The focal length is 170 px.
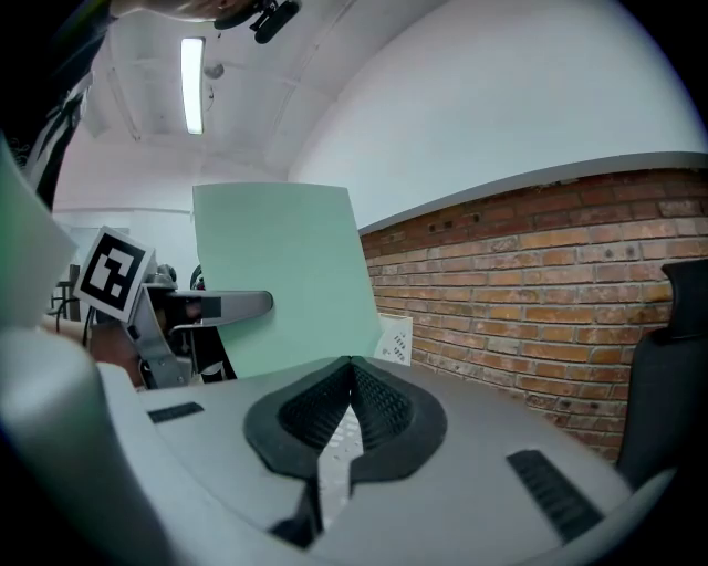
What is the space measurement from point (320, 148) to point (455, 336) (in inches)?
74.71

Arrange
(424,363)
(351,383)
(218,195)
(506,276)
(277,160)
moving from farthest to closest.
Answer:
1. (277,160)
2. (424,363)
3. (506,276)
4. (218,195)
5. (351,383)

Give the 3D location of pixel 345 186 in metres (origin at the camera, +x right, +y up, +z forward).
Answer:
(-0.055, 0.597, 1.005)

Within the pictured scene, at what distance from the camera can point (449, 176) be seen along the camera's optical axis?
1.570 ft

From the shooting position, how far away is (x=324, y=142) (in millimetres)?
1340

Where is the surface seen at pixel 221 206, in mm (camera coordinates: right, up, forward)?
(-150, 82, 152)

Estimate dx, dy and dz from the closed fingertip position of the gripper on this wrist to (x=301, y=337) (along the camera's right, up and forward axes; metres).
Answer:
(-0.057, -0.020, 0.086)

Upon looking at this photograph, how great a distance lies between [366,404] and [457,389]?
1.96 inches

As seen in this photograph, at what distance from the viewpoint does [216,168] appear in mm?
1883

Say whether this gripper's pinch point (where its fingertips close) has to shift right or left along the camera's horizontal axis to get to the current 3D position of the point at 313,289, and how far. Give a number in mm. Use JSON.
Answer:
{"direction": "left", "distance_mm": 45}

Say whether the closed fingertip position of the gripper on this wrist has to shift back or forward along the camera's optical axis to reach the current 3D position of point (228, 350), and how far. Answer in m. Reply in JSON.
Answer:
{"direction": "forward", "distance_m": 0.036}

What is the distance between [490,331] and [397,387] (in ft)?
2.051

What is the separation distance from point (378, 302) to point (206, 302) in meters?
0.866

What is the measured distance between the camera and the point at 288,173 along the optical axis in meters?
2.498

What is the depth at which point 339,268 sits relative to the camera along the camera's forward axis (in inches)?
9.31

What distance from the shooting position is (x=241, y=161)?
2.082 meters

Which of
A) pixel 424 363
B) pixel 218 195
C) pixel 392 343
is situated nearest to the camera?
pixel 218 195

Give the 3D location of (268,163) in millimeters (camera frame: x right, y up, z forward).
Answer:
(-1389, 1863, 2216)

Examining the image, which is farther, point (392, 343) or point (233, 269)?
point (392, 343)

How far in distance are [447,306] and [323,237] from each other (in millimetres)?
598

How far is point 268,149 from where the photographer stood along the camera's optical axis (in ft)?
6.376

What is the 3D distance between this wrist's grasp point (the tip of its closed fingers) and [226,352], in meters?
0.134

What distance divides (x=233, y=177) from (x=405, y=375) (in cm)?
320.5

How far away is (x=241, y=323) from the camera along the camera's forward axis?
0.155m

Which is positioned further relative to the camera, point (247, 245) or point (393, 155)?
point (393, 155)

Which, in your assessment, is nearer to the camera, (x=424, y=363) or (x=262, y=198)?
(x=262, y=198)

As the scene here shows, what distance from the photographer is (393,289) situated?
2.807 feet
